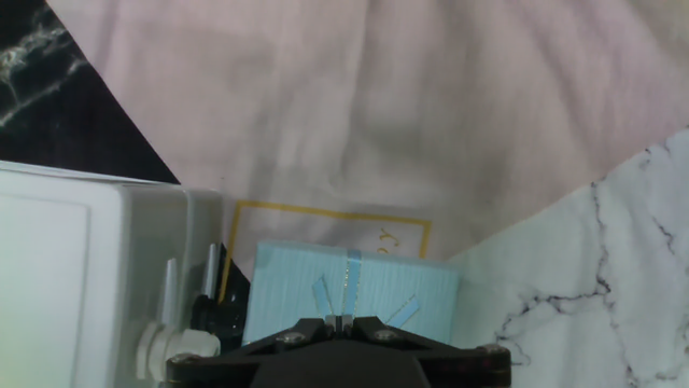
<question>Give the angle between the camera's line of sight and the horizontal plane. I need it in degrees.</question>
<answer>89</answer>
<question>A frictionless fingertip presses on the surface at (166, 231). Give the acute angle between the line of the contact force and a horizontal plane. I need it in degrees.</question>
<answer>1</answer>
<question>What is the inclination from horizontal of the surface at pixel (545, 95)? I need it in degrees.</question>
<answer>0</answer>
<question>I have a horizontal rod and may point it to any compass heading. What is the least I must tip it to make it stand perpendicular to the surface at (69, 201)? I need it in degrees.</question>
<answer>81</answer>
